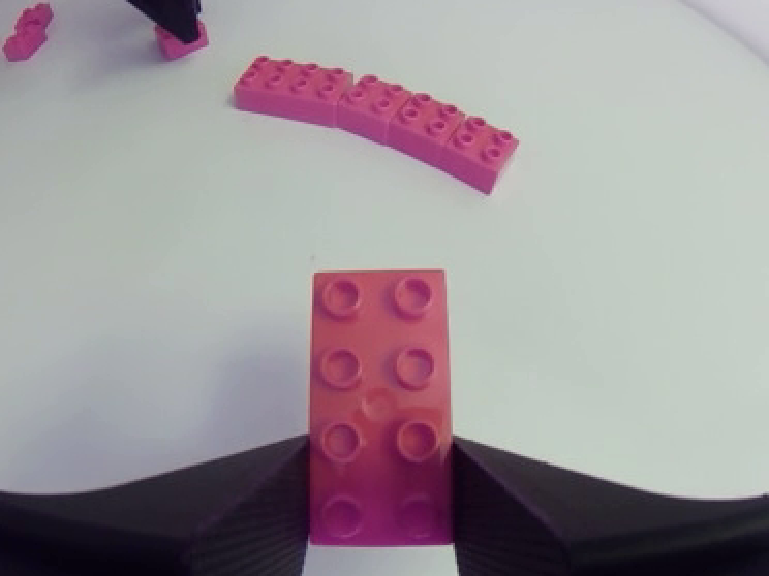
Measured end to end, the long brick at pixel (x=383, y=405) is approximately 6.6 cm.
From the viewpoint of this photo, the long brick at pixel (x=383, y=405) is 10.7 cm away.
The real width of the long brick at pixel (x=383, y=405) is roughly 3.2 cm.
